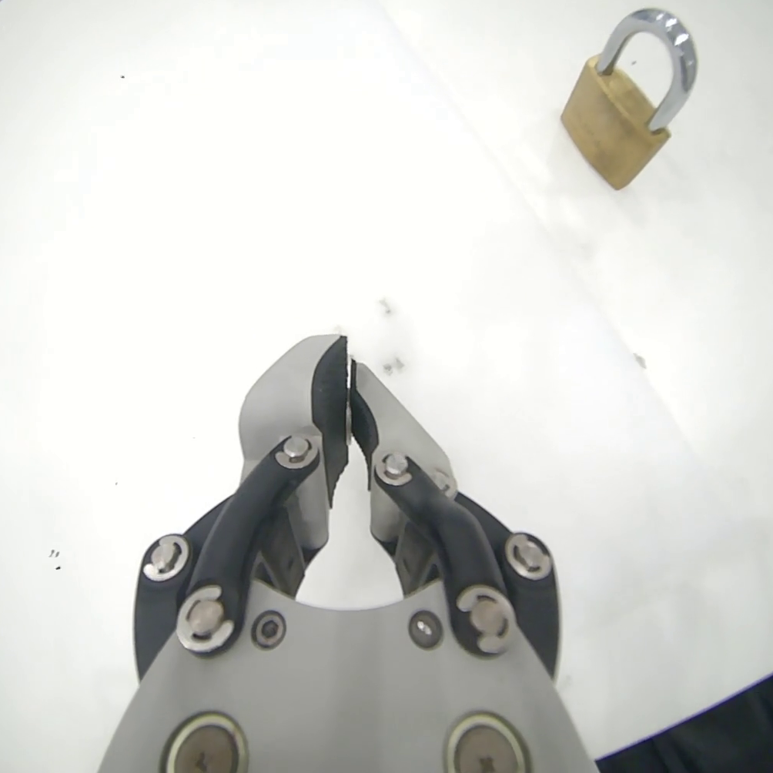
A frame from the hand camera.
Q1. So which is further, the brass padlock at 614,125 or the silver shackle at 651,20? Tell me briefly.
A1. I'd go with the brass padlock.

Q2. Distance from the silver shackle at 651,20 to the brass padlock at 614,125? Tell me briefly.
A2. Roughly 37 mm in a straight line.

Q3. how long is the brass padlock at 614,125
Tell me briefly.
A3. Maybe 60 mm.

